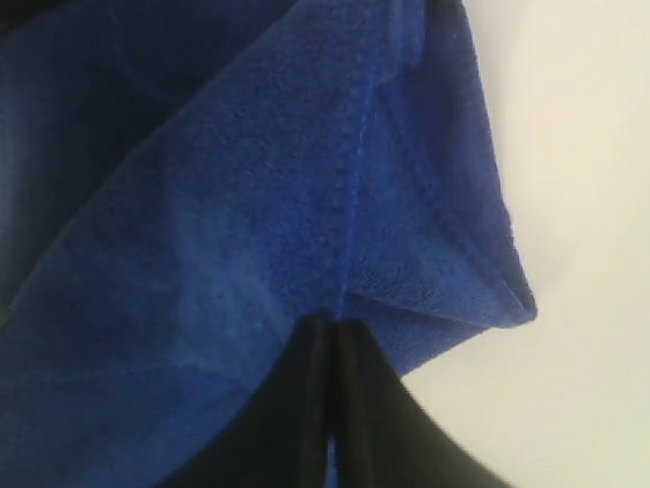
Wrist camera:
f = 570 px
Query: Which is farther out, point (625, 231) or point (265, 190)?
A. point (265, 190)
B. point (625, 231)
Result: B. point (625, 231)
Query: In this picture, how far from the camera is point (400, 399)?
A. 0.178 meters
B. 0.366 meters
C. 0.753 meters
D. 0.087 meters
Result: D. 0.087 meters
Query: Which has the larger distance to the camera, point (236, 196) or point (58, 121)?
A. point (236, 196)
B. point (58, 121)
Result: B. point (58, 121)
Query: what is distance of point (191, 23) to the camera
A. 0.195 meters
B. 0.090 meters
C. 0.132 meters
D. 0.286 meters
Result: A. 0.195 meters
